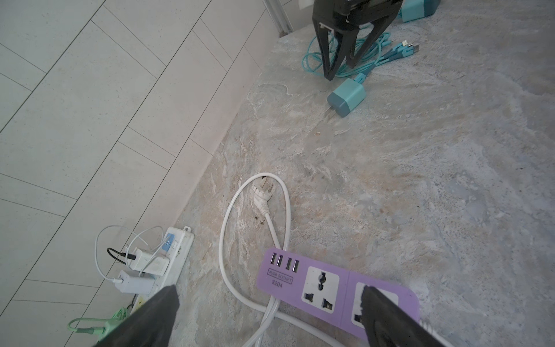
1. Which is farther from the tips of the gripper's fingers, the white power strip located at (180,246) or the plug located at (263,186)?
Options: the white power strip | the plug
the white power strip
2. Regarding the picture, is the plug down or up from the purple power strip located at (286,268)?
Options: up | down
up
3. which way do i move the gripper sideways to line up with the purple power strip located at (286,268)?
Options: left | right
right
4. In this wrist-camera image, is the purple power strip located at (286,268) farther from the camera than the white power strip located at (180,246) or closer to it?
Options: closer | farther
closer
